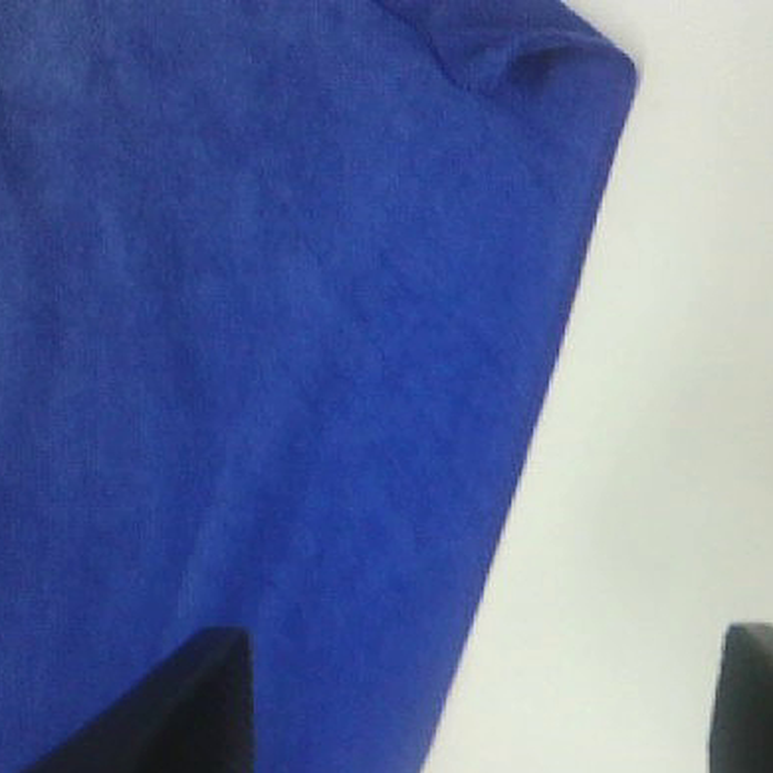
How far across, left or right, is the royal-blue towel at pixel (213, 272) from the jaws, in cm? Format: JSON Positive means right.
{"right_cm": -8.7}
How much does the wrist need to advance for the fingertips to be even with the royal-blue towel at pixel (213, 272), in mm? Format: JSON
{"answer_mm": 241}
